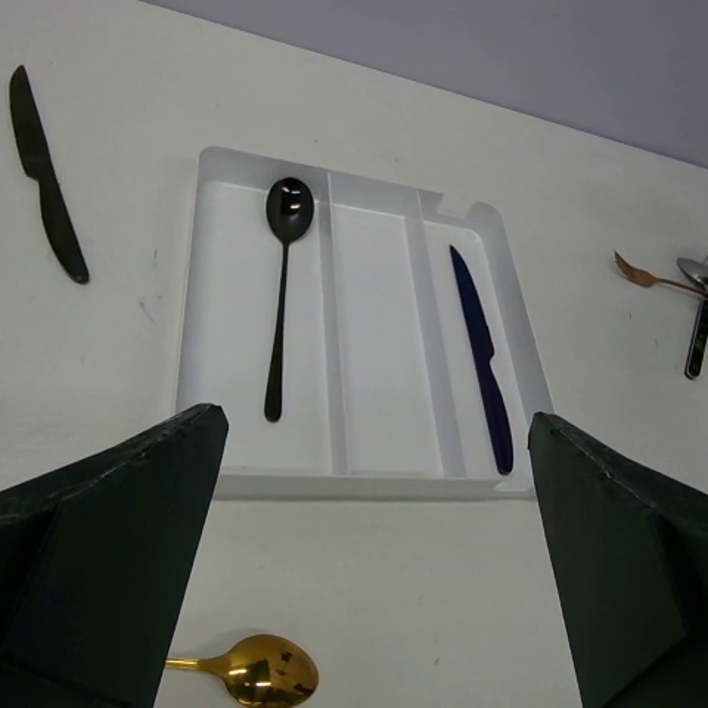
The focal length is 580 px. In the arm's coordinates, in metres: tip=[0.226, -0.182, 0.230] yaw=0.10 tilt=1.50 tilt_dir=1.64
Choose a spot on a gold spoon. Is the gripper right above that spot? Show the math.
Gold spoon: pixel (267, 671)
Spot straight below the gripper: (229, 600)
Gap right in the picture ≈ 0.025 m
Gap up in the picture ≈ -0.035 m
Picture right, in the arm's axes = (cos(yaw), sin(yaw)) = (cos(0.10), sin(0.10)) = (0.995, 0.100)
Picture up, in the arm's axes = (-sin(yaw), cos(yaw)) = (-0.100, 0.995)
Move = gap right × picture right + gap up × picture up = 0.025 × (0.995, 0.100) + (-0.035) × (-0.100, 0.995) = (0.028, -0.032) m
Target = tip + move = (0.226, -0.182) + (0.028, -0.032) = (0.254, -0.214) m
Length of the move = √(0.028² + (-0.032)²) = 0.043 m
Lined up (within 0.02 m)? 0.043 ≥ 0.02, so no
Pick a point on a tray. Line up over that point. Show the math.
Tray: pixel (382, 421)
Spot straight below the gripper: (229, 600)
Gap right in the picture ≈ 0.084 m
Gap up in the picture ≈ 0.125 m
Picture right, in the arm's axes = (cos(yaw), sin(yaw)) = (cos(0.10), sin(0.10)) = (0.995, 0.100)
Picture up, in the arm's axes = (-sin(yaw), cos(yaw)) = (-0.100, 0.995)
Move = gap right × picture right + gap up × picture up = 0.084 × (0.995, 0.100) + 0.125 × (-0.100, 0.995) = (0.071, 0.133) m
Target = tip + move = (0.226, -0.182) + (0.071, 0.133) = (0.297, -0.049) m
Length of the move = √(0.071² + 0.133²) = 0.151 m
Lined up already (within 0.02 m)? 0.151 ≥ 0.02, so no
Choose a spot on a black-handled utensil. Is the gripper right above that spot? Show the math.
Black-handled utensil: pixel (28, 126)
Spot straight below the gripper: (229, 600)
Gap right in the picture ≈ -0.203 m
Gap up in the picture ≈ 0.309 m
Picture right, in the arm's axes = (cos(yaw), sin(yaw)) = (cos(0.10), sin(0.10)) = (0.995, 0.100)
Picture up, in the arm's axes = (-sin(yaw), cos(yaw)) = (-0.100, 0.995)
Move = gap right × picture right + gap up × picture up = -0.203 × (0.995, 0.100) + 0.309 × (-0.100, 0.995) = (-0.233, 0.287) m
Target = tip + move = (0.226, -0.182) + (-0.233, 0.287) = (-0.007, 0.105) m
Length of the move = √((-0.233)² + 0.287²) = 0.370 m
Lined up (within 0.02 m)? 0.370 ≥ 0.02, so no
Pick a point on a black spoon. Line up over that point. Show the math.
Black spoon: pixel (289, 202)
Spot straight below the gripper: (229, 600)
Gap right in the picture ≈ -0.009 m (measured in the arm's xy plane; from this camera angle, the point appears right of the landing spot)
Gap up in the picture ≈ 0.283 m
Picture right, in the arm's axes = (cos(yaw), sin(yaw)) = (cos(0.10), sin(0.10)) = (0.995, 0.100)
Picture up, in the arm's axes = (-sin(yaw), cos(yaw)) = (-0.100, 0.995)
Move = gap right × picture right + gap up × picture up = -0.009 × (0.995, 0.100) + 0.283 × (-0.100, 0.995) = (-0.037, 0.281) m
Target = tip + move = (0.226, -0.182) + (-0.037, 0.281) = (0.189, 0.099) m
Length of the move = √((-0.037)² + 0.281²) = 0.283 m
Lined up already (within 0.02 m)? 0.283 ≥ 0.02, so no
